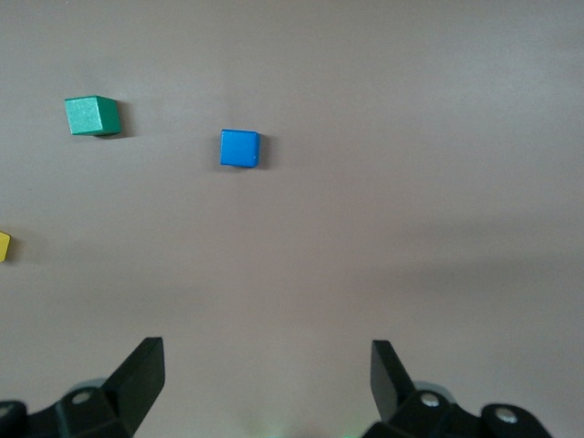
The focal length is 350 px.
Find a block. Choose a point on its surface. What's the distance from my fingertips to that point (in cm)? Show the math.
Where the fingertips would meet: at (271, 349), depth ≈ 16.4 cm
Block: at (92, 114), depth ≈ 50.2 cm
Forward = object depth - fingertip depth = 50.2 - 16.4 = 33.8 cm
Right of the fingertips ≈ -27.8 cm
Down from the fingertips ≈ -21.2 cm
Total distance = √(forward² + right² + down²) = √(33.8² + (-27.8)² + (-21.2)²) = 48.6 cm
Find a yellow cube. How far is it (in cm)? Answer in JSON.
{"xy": [5, 239], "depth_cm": 57.9}
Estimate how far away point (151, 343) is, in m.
0.14
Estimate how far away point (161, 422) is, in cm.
64.4
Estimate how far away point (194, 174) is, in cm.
55.3
